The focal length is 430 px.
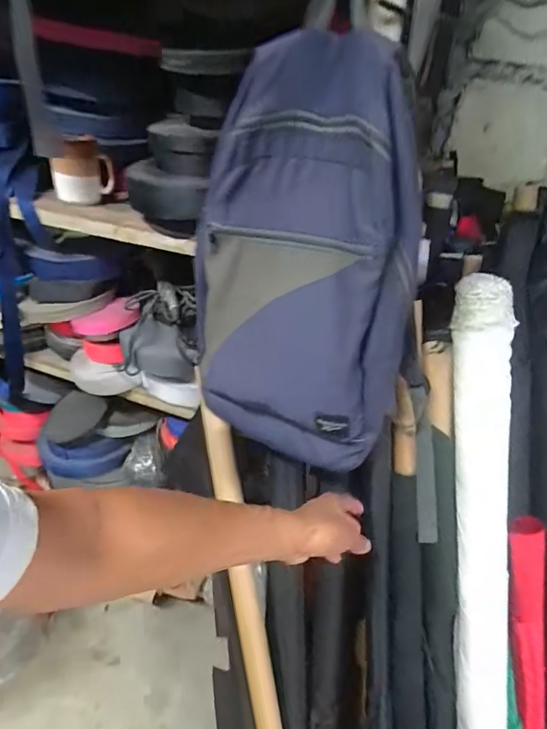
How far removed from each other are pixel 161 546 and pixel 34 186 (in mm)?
745

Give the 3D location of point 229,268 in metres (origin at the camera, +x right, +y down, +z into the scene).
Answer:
(-0.057, -0.124, 0.555)

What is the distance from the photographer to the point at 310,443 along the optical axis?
61.7 cm

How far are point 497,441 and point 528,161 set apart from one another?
1.799 ft

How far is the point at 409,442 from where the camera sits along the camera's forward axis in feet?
2.025

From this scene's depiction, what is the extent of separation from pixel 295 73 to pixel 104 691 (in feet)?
4.745

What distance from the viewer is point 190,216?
2.020 ft

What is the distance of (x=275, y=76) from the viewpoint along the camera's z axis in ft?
1.526

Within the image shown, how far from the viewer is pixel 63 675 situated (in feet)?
3.807

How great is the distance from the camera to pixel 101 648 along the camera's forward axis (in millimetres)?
1220

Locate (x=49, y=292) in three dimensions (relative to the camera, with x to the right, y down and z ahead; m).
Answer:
(-0.454, -0.147, 0.870)

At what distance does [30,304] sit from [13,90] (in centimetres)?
38.1

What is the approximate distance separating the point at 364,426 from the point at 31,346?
2.641ft

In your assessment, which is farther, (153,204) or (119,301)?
(119,301)

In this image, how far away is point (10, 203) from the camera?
0.767 meters

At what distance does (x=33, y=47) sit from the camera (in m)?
0.807

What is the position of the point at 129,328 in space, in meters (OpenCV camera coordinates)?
(-0.288, -0.072, 0.861)

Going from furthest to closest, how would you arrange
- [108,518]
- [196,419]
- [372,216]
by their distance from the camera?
1. [196,419]
2. [372,216]
3. [108,518]

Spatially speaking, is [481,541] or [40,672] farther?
[40,672]

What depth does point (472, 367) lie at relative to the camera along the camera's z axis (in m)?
0.592

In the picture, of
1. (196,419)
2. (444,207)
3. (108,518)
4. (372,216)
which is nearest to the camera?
(108,518)

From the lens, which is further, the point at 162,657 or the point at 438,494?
the point at 162,657

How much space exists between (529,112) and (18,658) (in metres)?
1.737
